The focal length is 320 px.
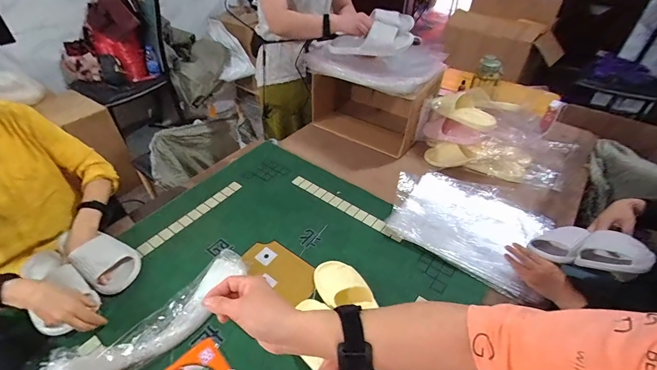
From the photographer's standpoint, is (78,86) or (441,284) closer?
(441,284)

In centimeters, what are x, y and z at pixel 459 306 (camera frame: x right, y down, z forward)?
(14.0, 13.0, 34.1)

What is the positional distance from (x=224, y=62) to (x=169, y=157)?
1.510m

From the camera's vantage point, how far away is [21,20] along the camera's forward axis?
6.108 feet

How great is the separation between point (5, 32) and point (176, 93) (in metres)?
0.930

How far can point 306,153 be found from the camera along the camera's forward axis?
45.82 inches

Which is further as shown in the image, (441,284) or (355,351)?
(441,284)

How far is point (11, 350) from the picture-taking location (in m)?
0.639

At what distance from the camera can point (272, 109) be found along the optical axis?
1424 millimetres

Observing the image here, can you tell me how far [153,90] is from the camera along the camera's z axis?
7.711ft

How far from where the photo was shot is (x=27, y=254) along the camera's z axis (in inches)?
33.12

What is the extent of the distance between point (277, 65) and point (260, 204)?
0.607 meters

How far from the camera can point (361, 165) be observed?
128.2 cm

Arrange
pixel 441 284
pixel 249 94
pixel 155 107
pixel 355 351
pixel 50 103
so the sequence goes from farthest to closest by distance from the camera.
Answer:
pixel 249 94 → pixel 155 107 → pixel 50 103 → pixel 441 284 → pixel 355 351

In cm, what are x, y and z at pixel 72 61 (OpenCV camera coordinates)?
(-162.2, -78.4, 202.3)

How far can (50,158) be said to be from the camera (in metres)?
0.878

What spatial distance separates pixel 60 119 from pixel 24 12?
73.6 cm

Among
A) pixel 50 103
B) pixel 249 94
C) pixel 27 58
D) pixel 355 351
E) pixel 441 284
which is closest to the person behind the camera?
pixel 355 351

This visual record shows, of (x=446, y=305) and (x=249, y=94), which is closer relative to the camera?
(x=446, y=305)

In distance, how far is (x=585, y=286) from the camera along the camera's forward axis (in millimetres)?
880

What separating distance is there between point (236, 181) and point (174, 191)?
0.223 meters

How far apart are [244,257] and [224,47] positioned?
83.27 inches

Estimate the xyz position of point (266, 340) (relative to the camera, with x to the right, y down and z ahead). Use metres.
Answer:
(-0.067, 0.168, 0.345)
